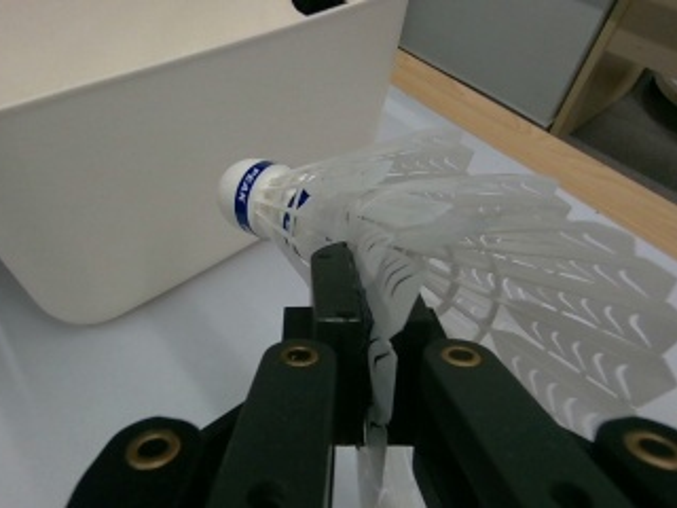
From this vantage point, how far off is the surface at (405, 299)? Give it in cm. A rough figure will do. 9cm
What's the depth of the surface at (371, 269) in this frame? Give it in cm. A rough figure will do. 9cm
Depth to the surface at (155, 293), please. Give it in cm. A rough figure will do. 26cm
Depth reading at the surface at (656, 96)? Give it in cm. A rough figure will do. 178cm
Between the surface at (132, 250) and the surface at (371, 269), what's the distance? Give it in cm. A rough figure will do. 17cm
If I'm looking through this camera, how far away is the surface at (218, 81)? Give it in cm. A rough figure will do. 19cm
